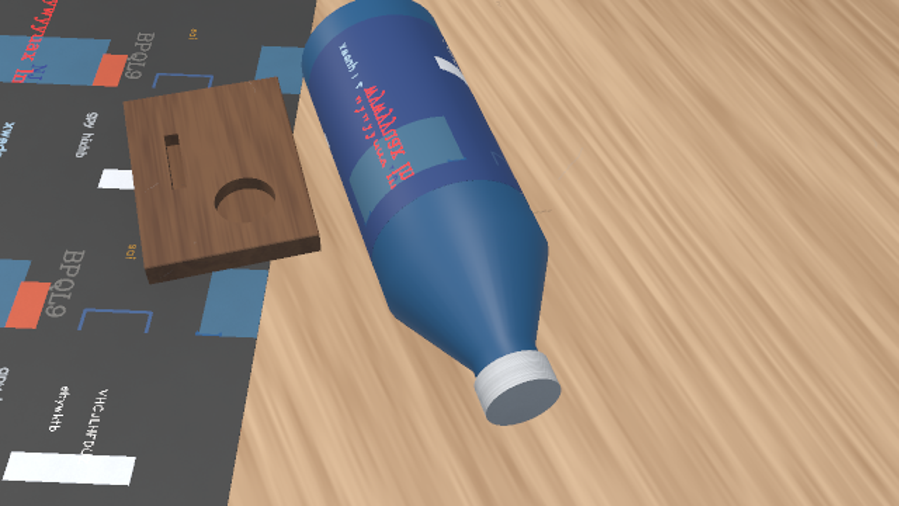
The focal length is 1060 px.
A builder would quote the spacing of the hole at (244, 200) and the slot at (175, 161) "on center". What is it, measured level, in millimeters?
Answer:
43 mm
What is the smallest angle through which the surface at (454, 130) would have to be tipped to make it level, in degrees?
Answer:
16 deg
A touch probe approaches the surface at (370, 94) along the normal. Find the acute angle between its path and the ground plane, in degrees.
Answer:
61 deg
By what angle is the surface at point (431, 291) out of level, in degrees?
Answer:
56 deg
